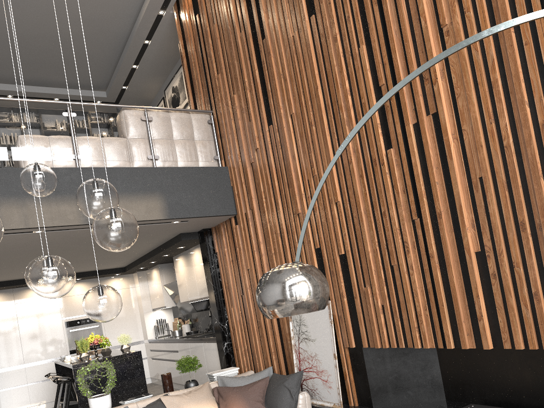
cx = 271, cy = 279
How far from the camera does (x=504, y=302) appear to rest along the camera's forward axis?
2902 mm

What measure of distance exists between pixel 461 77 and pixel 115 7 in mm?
5572

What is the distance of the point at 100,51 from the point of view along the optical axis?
24.7ft

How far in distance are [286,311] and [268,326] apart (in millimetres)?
3542

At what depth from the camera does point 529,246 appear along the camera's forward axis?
270cm

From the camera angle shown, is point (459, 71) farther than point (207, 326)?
No

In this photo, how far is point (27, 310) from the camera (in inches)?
340

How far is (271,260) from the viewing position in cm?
517

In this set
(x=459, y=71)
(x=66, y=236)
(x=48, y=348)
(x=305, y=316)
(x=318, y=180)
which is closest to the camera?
(x=459, y=71)

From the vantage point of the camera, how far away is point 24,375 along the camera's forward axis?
27.8ft

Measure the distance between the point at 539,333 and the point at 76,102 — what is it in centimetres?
481

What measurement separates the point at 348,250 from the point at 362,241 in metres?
0.18

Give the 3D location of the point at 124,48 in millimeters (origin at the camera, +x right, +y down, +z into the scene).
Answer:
(-2337, -3663, 7370)

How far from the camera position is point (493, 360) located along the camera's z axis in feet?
11.5

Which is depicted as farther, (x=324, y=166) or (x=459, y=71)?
(x=324, y=166)

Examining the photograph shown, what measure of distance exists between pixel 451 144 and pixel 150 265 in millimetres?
6677

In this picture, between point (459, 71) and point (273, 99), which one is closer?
point (459, 71)

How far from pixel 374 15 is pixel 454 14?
2.49 feet

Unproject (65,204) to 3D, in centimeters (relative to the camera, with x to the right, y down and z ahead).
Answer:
(-210, -76, 471)

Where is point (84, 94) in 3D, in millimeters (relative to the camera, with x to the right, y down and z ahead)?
(-3397, -3363, 8435)

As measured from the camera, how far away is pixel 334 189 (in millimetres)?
4068

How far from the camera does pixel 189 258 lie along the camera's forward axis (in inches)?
292

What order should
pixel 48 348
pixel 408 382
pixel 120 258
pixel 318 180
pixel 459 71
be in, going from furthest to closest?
1. pixel 48 348
2. pixel 120 258
3. pixel 318 180
4. pixel 408 382
5. pixel 459 71
